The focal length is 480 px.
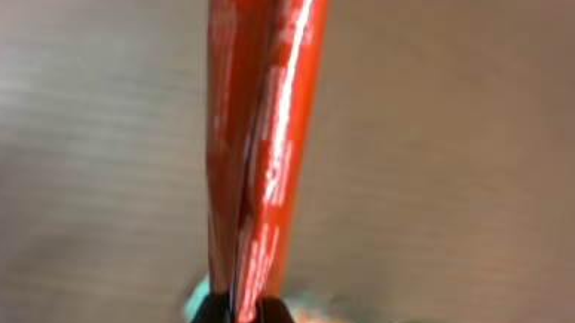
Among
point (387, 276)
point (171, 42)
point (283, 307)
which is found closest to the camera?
point (283, 307)

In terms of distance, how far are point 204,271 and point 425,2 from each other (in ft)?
0.81

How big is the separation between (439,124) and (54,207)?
0.873ft

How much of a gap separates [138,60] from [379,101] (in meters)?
0.17

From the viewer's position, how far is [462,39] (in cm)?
37.5

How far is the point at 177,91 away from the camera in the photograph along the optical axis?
26.0 centimetres

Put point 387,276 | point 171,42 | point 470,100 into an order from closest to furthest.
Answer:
point 171,42, point 387,276, point 470,100

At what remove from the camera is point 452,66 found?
36.9 centimetres

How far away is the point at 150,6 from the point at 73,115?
7.1 cm

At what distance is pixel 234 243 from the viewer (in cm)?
8.8

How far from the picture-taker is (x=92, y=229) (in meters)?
0.24

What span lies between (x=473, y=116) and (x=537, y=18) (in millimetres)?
120

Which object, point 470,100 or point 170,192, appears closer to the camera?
point 170,192

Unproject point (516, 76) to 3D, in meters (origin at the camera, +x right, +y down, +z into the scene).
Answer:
(0.187, -0.070, 0.407)

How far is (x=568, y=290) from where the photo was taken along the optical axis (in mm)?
440

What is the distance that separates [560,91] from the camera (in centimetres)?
43.9

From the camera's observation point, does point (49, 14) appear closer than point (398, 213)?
Yes

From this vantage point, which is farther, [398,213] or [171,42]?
[398,213]

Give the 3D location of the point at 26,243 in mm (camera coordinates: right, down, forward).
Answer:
(-125, 39, 221)

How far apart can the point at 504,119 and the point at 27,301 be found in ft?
1.18

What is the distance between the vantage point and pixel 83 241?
0.771 ft

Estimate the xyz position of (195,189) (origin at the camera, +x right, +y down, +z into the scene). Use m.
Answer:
(-0.051, 0.016, 0.265)

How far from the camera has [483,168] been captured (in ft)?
1.27
